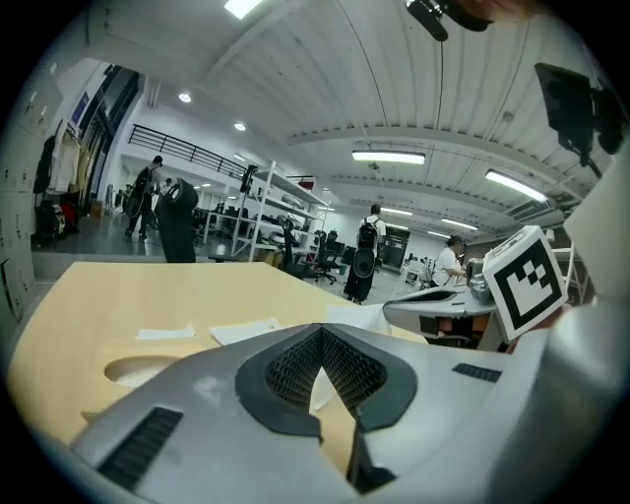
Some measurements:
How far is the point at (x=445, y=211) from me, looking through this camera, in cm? 385.5
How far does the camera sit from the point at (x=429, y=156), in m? 1.944
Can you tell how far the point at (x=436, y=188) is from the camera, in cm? 286.3
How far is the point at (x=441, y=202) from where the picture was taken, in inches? 134.8
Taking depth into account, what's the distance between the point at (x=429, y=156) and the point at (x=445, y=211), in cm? 290.5
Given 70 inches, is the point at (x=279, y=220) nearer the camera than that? nope
